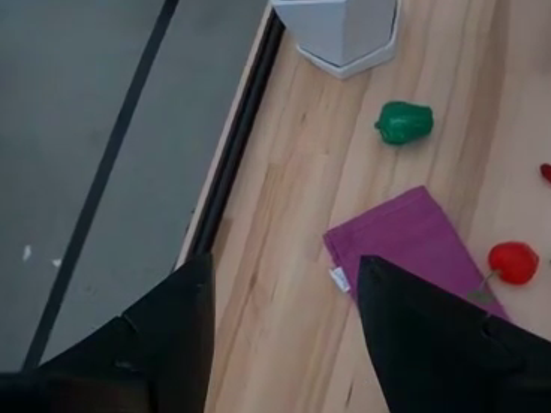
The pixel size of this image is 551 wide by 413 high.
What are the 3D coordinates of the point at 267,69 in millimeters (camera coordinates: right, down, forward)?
(-12, -180, 635)

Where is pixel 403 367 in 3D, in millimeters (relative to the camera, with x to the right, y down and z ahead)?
(22, 28, 86)

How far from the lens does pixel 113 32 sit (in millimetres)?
2030

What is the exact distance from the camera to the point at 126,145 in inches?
70.77

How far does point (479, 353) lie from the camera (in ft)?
0.215

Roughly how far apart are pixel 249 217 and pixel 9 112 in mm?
1967

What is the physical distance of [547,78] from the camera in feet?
1.677

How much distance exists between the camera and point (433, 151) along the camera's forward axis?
0.529 m

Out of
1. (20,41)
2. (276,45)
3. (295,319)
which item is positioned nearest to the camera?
(295,319)

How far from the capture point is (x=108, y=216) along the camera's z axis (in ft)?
5.656

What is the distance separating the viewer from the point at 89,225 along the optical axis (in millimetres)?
1745

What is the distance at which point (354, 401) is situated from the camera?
482mm

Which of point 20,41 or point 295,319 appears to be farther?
point 20,41

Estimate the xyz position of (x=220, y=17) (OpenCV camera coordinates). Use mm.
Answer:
(-213, -729, 1837)

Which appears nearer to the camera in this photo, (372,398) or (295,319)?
(372,398)

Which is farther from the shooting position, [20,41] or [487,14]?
[20,41]

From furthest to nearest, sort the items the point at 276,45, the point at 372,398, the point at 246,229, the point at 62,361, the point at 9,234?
the point at 9,234, the point at 276,45, the point at 246,229, the point at 372,398, the point at 62,361

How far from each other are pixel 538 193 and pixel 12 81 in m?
2.316

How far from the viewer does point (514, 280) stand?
44.8 centimetres

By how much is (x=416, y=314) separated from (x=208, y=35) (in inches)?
74.58

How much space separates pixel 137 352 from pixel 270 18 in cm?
65.0

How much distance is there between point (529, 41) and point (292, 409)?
1.513 ft
